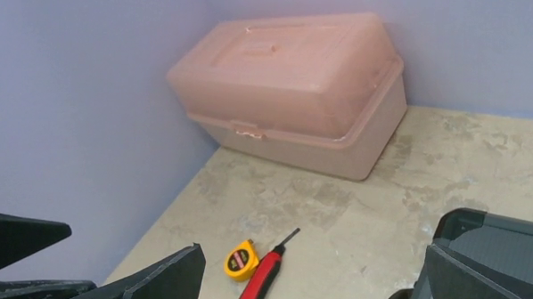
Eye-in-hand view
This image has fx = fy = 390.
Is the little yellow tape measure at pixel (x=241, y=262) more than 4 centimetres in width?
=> Yes
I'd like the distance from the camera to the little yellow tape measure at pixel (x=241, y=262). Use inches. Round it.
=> 25 inches from the camera.
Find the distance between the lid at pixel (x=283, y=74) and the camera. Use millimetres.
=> It's 586 millimetres away.
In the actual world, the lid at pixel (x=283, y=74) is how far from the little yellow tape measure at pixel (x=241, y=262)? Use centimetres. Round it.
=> That's roughly 31 centimetres.
